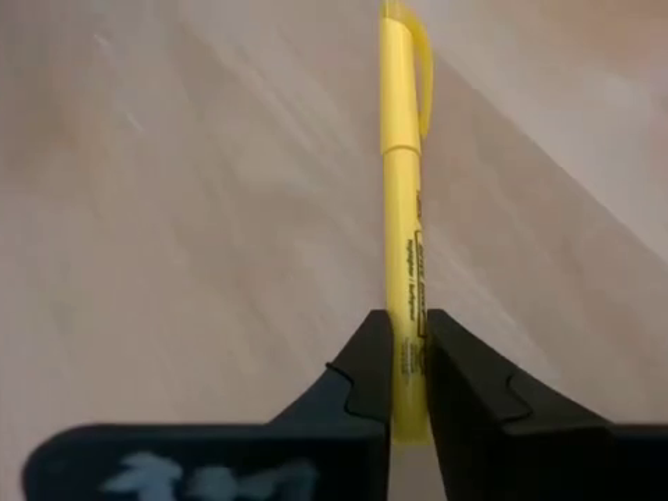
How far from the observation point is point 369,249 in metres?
0.140

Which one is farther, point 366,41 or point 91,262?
point 366,41

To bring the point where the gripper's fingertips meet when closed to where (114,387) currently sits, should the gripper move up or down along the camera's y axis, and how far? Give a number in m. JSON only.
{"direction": "down", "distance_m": 0.020}

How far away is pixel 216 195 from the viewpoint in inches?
6.20

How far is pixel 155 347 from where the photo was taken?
0.134m

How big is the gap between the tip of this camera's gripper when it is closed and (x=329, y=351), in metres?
0.028

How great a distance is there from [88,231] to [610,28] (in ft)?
0.700

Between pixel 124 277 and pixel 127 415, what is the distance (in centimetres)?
4.3

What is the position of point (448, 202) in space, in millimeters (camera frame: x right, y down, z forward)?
(38, -16, 145)

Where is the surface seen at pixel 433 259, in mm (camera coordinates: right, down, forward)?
(31, 3, 136)

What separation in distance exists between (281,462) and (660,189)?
154 mm

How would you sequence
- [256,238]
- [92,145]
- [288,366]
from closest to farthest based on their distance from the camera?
1. [288,366]
2. [256,238]
3. [92,145]

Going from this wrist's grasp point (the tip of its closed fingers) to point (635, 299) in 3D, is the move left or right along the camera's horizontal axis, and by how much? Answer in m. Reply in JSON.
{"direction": "right", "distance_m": 0.069}

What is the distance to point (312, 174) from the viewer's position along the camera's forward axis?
6.17 inches

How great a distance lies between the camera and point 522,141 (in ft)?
0.500

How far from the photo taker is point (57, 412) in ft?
0.422

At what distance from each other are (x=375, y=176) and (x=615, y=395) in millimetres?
96

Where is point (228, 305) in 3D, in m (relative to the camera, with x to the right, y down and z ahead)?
(-0.031, 0.017, 0.137)

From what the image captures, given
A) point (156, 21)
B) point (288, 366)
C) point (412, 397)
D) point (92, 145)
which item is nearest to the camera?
point (412, 397)

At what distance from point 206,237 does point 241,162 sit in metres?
0.032

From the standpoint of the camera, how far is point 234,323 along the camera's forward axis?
134mm

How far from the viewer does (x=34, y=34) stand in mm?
213

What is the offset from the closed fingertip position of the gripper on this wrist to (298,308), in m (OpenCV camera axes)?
(-0.028, -0.002, 0.026)

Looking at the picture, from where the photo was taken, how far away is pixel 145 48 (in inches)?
7.85

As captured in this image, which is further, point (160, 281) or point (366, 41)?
point (366, 41)

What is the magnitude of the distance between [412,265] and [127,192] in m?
0.111

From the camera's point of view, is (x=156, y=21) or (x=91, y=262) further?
(x=156, y=21)
